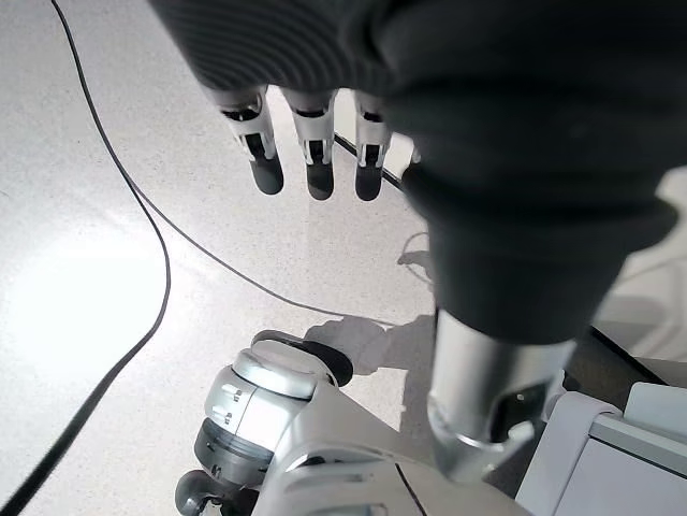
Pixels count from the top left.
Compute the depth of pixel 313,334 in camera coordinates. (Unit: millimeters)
620 mm
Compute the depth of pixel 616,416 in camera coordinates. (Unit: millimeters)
488 mm
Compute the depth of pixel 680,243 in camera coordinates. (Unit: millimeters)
423 mm
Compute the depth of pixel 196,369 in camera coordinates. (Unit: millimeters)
577 mm
